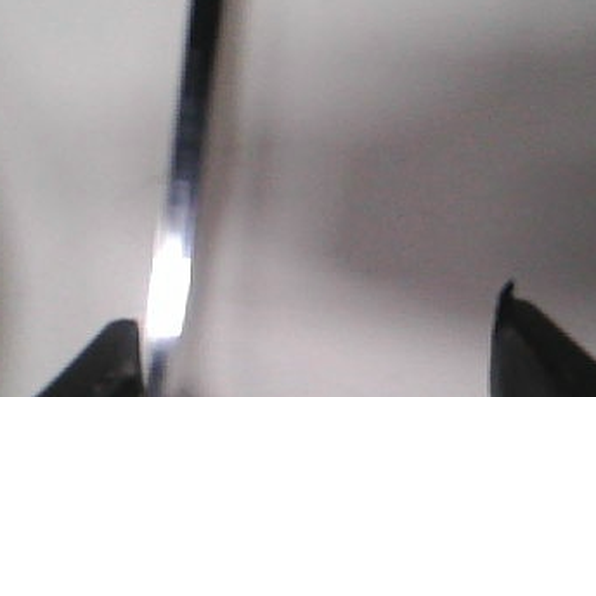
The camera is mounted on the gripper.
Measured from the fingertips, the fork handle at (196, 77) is 7.2 centimetres away.
